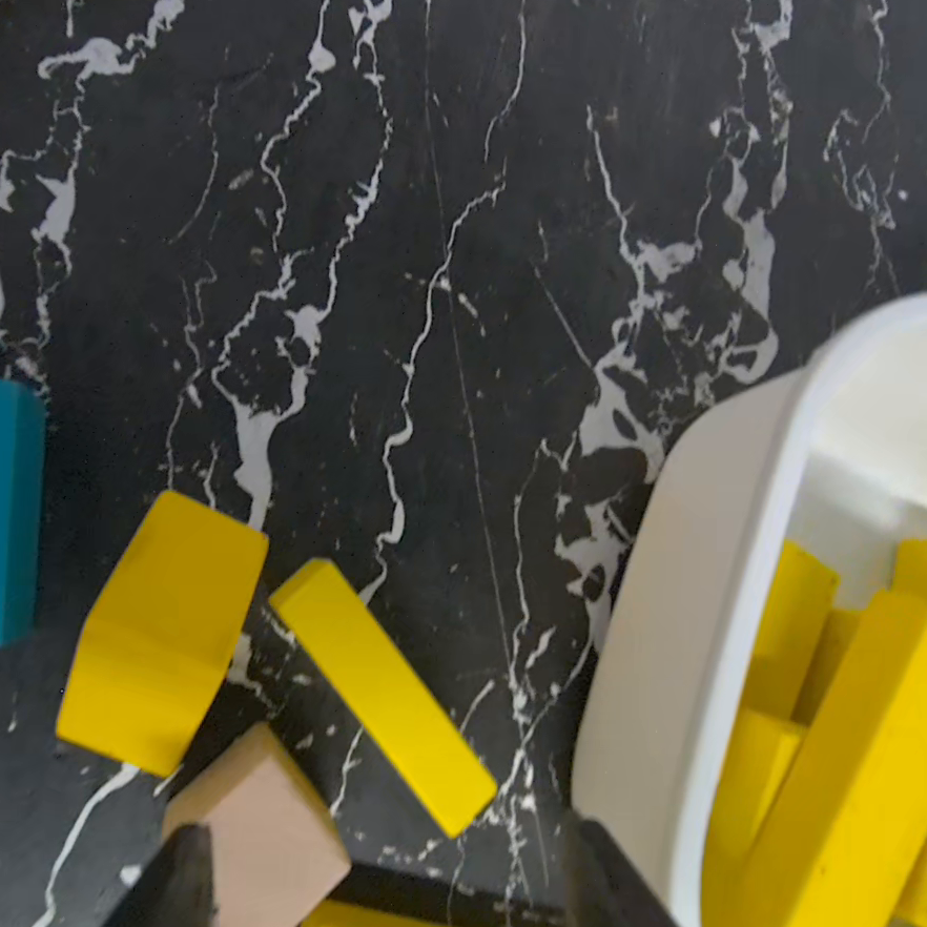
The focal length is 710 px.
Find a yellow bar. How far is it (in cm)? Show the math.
Position in the image: (320, 604)
Edge pixels: (295, 575), (476, 814)
Size in pixels = √((476 - 295)² + (814 - 575)²) = 300 px
Actual size ≈ 6.2 cm
Distance from the camera = focal length × actual size / size in pixels = 710 × 6.2 / 300 = 14.7 cm
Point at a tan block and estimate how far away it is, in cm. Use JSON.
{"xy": [277, 850], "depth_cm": 14.2}
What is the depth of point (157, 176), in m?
0.178
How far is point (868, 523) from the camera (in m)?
0.212
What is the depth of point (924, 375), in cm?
16.4
